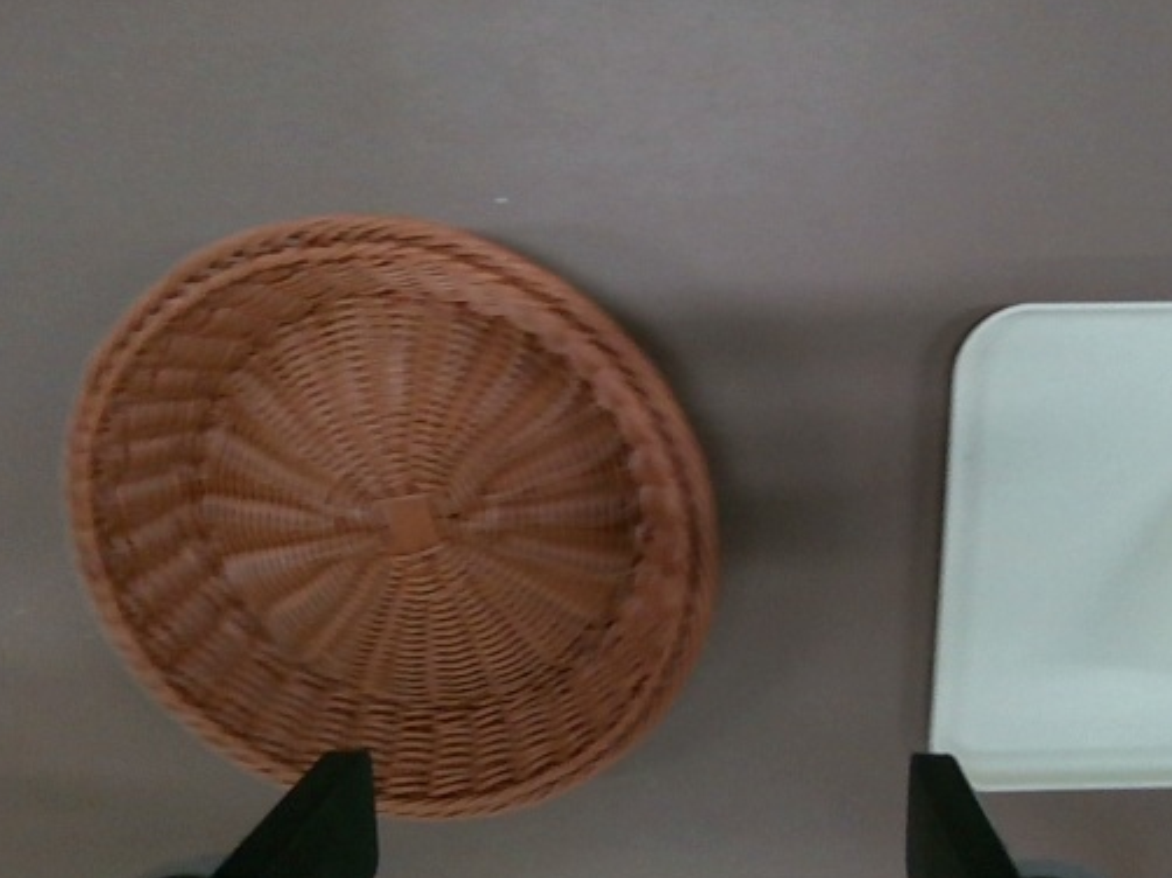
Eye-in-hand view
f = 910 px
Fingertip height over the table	0.291 metres.
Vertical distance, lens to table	0.430 metres.
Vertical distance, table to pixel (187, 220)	0.000 metres.
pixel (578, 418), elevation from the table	0.016 metres.
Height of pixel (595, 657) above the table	0.018 metres.
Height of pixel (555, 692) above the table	0.019 metres.
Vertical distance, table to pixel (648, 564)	0.025 metres.
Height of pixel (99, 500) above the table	0.052 metres.
